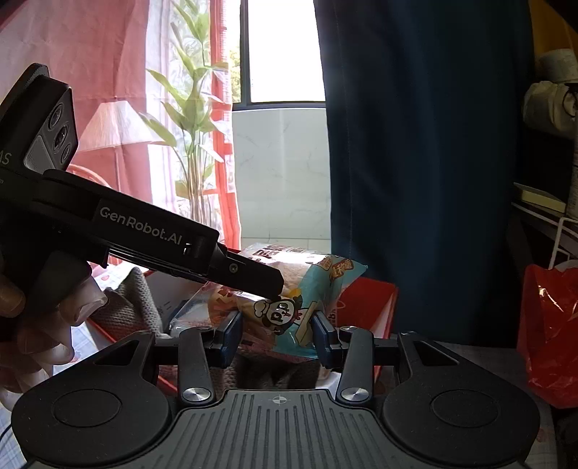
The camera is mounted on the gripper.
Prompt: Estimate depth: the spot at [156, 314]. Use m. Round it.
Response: 0.28 meters

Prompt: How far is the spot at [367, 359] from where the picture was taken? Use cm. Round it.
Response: 7 centimeters

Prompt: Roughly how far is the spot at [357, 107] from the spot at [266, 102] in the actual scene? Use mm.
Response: 1801 millimeters

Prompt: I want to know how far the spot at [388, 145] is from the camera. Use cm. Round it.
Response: 32 centimeters

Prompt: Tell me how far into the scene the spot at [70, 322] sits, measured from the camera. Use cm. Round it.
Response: 11 centimeters

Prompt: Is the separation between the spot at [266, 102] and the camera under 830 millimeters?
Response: nope

